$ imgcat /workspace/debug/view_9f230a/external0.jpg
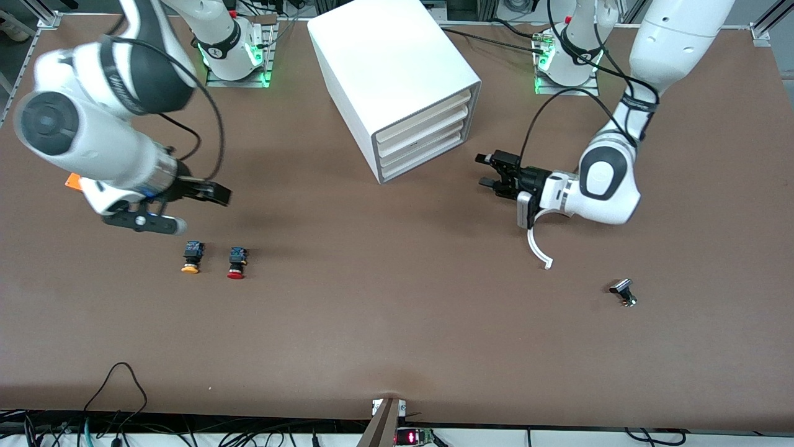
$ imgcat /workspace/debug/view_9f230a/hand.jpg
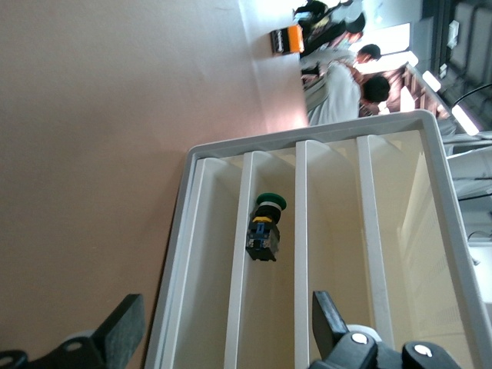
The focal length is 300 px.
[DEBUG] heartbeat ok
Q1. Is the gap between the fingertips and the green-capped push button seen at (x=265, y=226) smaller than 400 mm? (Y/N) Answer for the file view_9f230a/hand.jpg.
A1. Y.

